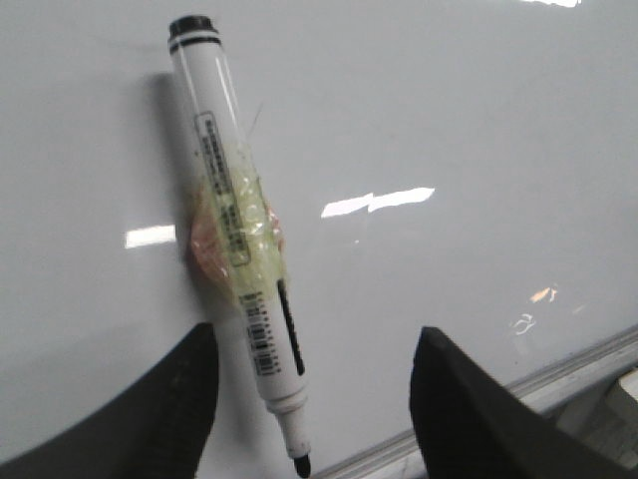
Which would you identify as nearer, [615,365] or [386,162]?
[386,162]

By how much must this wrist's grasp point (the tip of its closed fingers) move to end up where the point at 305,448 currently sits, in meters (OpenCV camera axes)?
(-0.004, 0.035, 0.031)

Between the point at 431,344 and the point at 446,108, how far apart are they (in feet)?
0.480

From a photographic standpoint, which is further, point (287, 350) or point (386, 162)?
point (386, 162)

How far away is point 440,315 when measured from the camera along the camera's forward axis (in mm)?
214

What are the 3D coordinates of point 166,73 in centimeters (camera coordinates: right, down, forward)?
(-4.9, -4.7, 15.8)

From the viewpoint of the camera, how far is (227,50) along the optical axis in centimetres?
16.9

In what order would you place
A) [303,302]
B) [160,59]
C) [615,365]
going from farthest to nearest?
[615,365] → [303,302] → [160,59]

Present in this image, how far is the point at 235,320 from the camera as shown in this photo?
16.6 cm

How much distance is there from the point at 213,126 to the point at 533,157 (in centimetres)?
18.0

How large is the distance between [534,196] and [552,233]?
0.077 ft

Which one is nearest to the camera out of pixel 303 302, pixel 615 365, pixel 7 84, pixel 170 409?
pixel 170 409

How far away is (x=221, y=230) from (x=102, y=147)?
0.044 metres

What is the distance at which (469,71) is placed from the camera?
0.759 ft

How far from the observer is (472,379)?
0.089 metres

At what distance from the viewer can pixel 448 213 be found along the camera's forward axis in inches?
8.66

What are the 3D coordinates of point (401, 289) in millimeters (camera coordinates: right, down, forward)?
(34, 29, 204)

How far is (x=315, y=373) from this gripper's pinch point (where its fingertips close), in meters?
0.068

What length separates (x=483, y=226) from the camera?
0.232m

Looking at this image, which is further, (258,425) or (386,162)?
(386,162)

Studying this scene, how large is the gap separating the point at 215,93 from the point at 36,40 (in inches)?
2.05

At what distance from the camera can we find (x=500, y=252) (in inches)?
9.32

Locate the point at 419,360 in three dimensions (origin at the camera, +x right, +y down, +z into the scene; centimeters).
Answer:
(2.2, 3.1, 10.9)

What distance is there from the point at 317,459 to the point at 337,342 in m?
0.041

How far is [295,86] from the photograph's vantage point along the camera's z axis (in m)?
0.182

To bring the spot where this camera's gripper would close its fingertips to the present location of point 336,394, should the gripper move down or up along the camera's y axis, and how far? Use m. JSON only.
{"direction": "down", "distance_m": 0.032}

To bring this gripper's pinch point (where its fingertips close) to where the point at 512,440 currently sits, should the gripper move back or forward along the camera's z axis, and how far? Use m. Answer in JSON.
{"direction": "back", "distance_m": 0.045}
